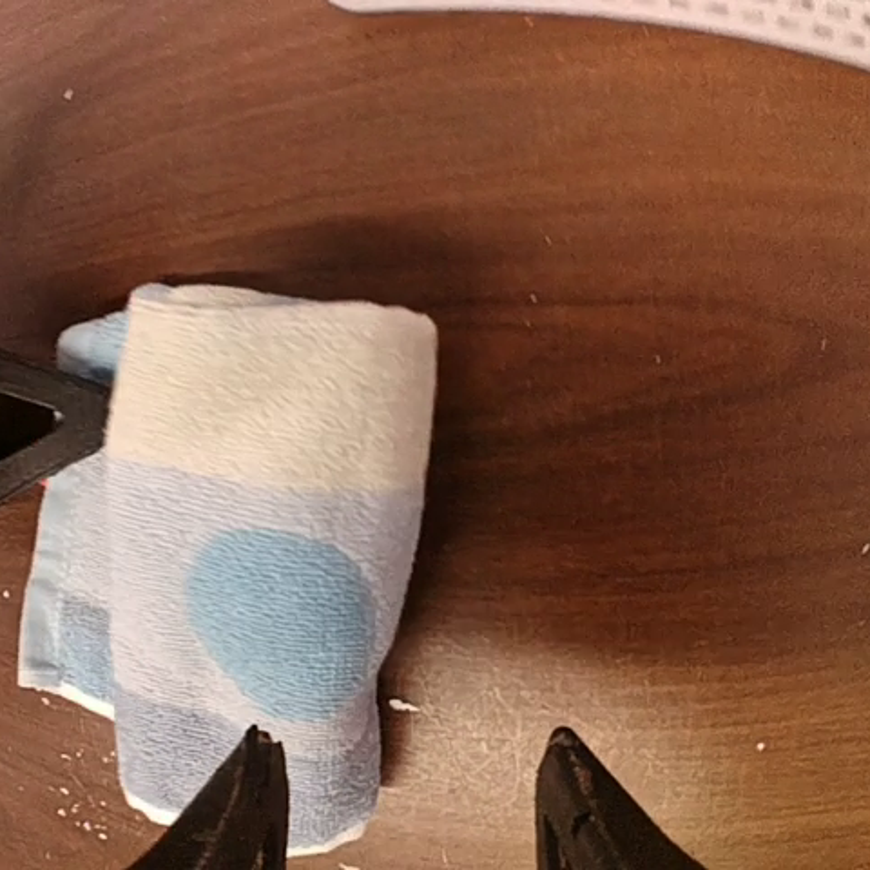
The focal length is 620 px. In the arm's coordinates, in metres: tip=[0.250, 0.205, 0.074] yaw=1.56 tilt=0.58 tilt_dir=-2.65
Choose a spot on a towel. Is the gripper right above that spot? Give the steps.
Towel: pixel (222, 566)
Going straight down, the gripper lands at: (483, 655)
Gap right in the picture ≈ -0.048 m
Gap up in the picture ≈ 0.028 m
Picture right, in the arm's axes = (cos(yaw), sin(yaw)) = (cos(1.56), sin(1.56)) = (0.011, 1.000)
Picture up, in the arm's axes = (-sin(yaw), cos(yaw)) = (-1.000, 0.011)
Move = gap right × picture right + gap up × picture up = -0.048 × (0.011, 1.000) + 0.028 × (-1.000, 0.011) = (-0.029, -0.048) m
Target = tip + move = (0.250, 0.205) + (-0.029, -0.048) = (0.221, 0.157) m
Distance to move = √((-0.029)² + (-0.048)²) = 0.056 m
Lined up (within 0.02 m)? 0.056 ≥ 0.02, so no
